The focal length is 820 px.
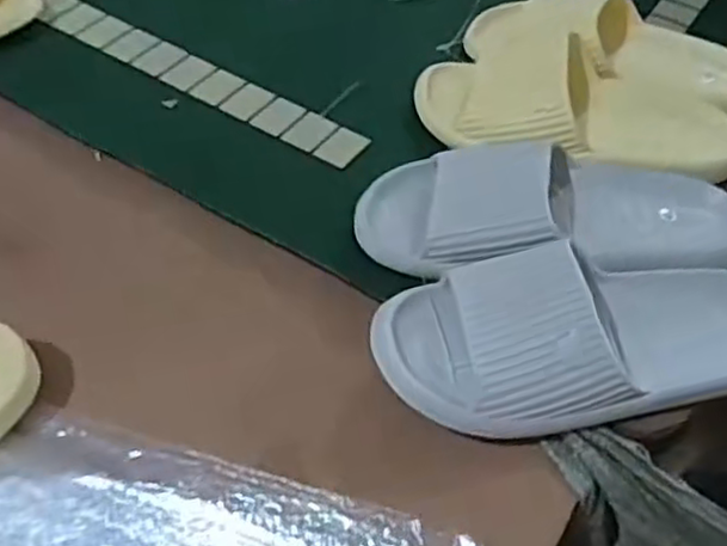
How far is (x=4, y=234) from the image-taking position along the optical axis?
60.5 cm

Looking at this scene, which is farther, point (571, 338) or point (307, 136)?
point (307, 136)

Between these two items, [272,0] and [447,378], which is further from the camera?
[272,0]

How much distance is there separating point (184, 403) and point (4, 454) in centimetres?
9.9

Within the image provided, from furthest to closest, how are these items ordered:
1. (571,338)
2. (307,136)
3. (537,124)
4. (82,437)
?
(307,136) → (537,124) → (82,437) → (571,338)

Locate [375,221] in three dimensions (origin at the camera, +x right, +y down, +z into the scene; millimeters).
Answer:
(9, -35, 553)

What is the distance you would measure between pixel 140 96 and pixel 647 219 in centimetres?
40.5

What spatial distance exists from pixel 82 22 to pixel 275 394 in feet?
1.29

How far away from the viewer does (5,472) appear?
19.34 inches

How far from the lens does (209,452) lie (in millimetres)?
499

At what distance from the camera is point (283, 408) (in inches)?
20.57

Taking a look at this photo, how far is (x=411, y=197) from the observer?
0.55 metres

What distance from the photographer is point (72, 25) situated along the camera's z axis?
718 millimetres

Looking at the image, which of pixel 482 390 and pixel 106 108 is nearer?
pixel 482 390

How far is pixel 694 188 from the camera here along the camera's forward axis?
0.56 meters

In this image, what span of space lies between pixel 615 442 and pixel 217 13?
0.51 metres

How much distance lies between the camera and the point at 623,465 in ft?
1.57

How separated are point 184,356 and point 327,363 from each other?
9.2 cm

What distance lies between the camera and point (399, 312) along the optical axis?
0.50 meters

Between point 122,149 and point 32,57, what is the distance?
128 mm

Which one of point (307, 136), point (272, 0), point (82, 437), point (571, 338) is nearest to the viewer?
point (571, 338)

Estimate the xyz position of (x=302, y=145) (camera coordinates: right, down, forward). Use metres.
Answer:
(-0.045, -0.098, 0.633)

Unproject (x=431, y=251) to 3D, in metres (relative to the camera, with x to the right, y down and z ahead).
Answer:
(0.045, -0.014, 0.531)
